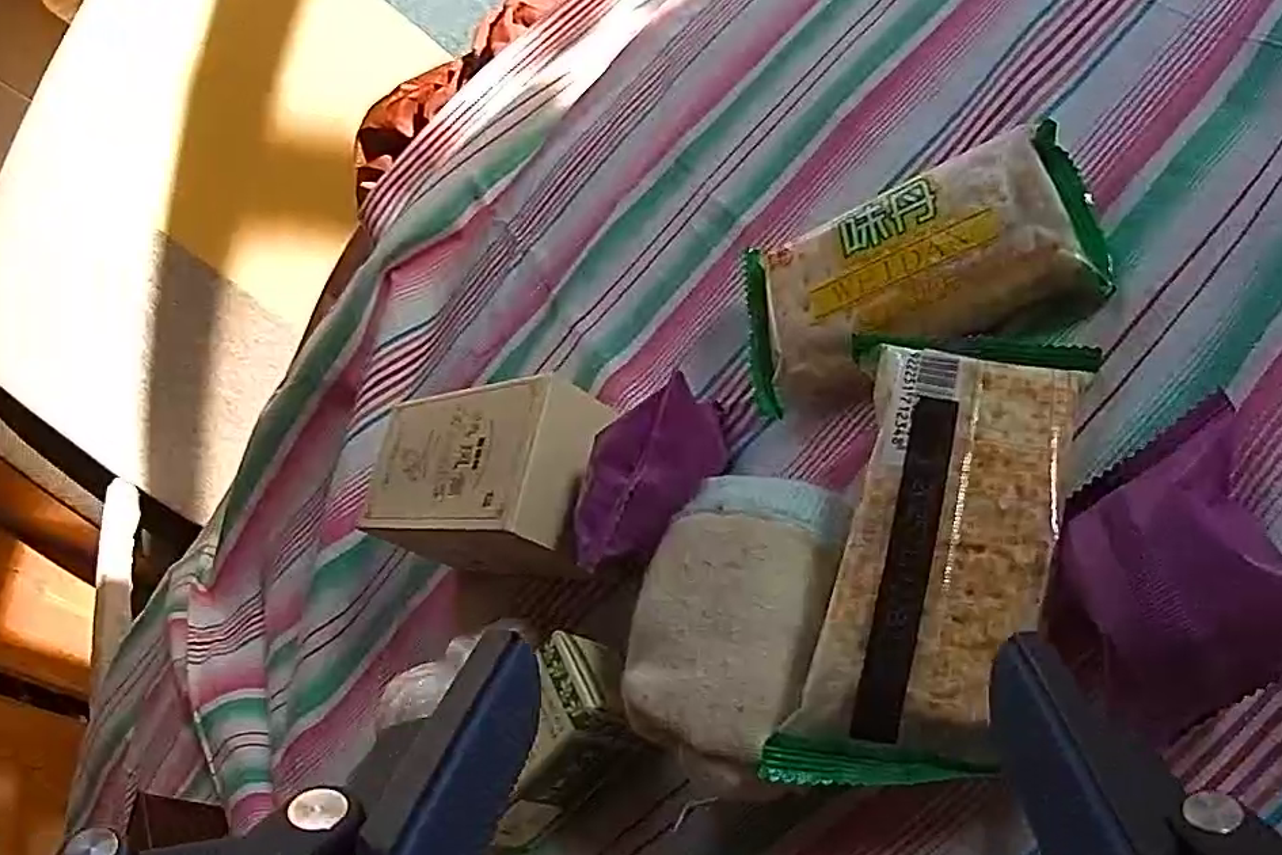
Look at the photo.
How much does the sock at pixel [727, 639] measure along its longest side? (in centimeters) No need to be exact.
Somewhere around 7 centimeters.
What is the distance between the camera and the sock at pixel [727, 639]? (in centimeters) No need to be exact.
Somewhere near 18 centimeters.
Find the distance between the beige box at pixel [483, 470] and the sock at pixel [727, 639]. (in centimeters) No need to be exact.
My estimate is 11 centimeters.
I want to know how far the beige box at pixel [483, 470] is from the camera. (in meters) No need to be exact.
Its depth is about 0.25 meters.
